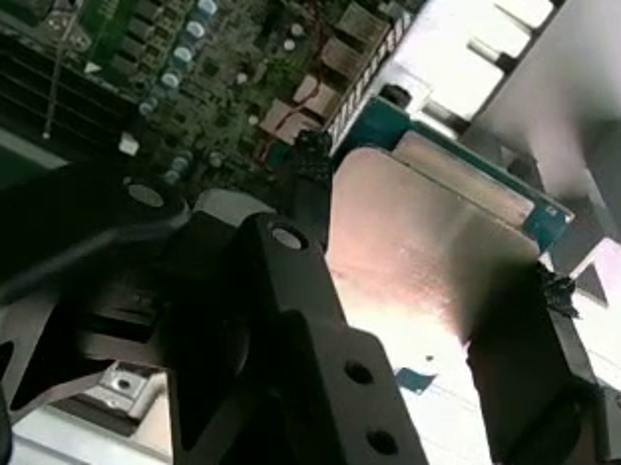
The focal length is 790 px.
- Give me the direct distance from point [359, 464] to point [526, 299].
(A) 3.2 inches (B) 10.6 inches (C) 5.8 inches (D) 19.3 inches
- A
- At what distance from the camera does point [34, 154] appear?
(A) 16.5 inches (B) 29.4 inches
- A
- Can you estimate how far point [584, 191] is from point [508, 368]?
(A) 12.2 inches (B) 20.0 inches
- A
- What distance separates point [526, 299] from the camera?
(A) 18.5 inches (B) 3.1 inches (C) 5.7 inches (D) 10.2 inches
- C
